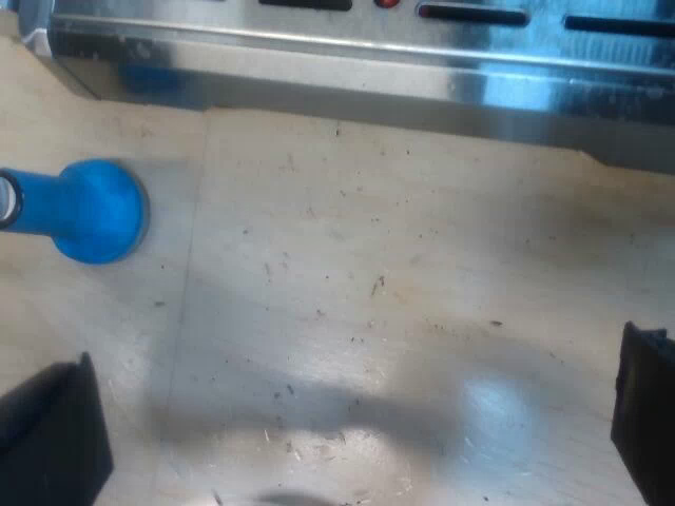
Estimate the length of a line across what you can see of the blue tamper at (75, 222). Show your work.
True size: about 4.6 cm
Opposite edges: (75, 162), (75, 259)
Size in pixels = 259 - 162 = 97 px
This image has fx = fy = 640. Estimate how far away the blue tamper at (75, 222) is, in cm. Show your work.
Distance from the camera = focal length * true size / size in pixels = 640 * 4.6 / 97 = 30.4 cm
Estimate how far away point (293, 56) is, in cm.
23.6
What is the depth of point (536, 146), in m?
0.26
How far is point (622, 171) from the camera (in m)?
0.26
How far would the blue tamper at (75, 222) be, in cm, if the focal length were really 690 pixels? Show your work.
Distance from the camera = focal length * true size / size in pixels = 690 * 4.6 / 97 = 32.7 cm
